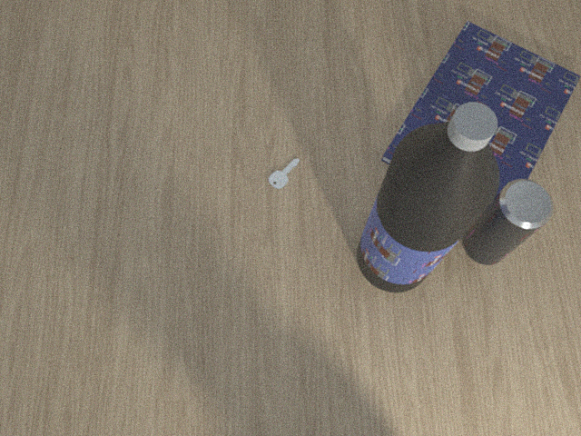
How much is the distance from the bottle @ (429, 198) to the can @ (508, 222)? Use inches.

6.5 inches

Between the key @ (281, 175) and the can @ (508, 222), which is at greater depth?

the key

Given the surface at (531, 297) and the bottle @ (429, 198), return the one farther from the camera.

the surface at (531, 297)

